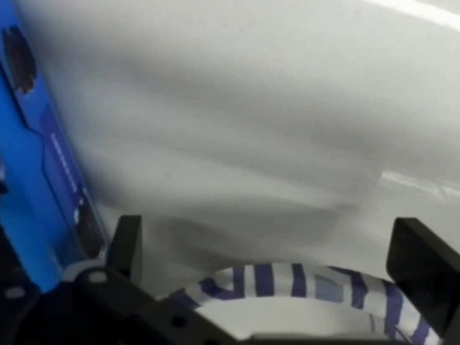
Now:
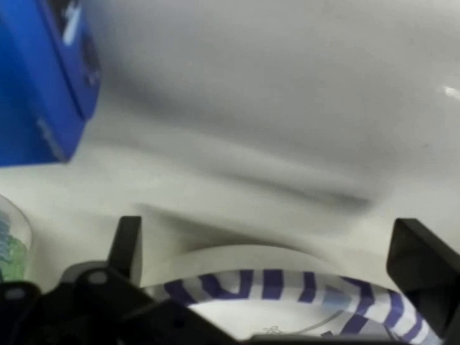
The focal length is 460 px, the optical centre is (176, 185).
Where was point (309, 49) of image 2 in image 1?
[248, 257]
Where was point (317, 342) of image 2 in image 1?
on the gripper
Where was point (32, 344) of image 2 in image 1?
on the gripper
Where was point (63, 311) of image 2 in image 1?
on the gripper
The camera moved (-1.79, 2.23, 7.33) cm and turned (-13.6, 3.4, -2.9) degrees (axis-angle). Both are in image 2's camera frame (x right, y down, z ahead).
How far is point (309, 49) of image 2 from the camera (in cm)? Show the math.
In image 1: (248, 257)
Lens distortion: small
Without the rotation = (248, 257) rotated by (13.6, -3.4, 2.9) degrees = (219, 150)
Shift in y = 150 - 49 = 101 px
Pixels from centre = 150 - 185 = -35 px
Depth = (focal length × move down - pixels from centre × move ahead) / shift = (460 × 2.23 - (-35) × 7.33) / 101 = (1025.8 - (-256.55)) / 101 = 1282.35 / 101 = 12.7 cm
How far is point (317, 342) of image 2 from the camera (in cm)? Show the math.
In image 1: it moves with the camera, so can't triangulate
Estimated depth ≈ 9.5 cm
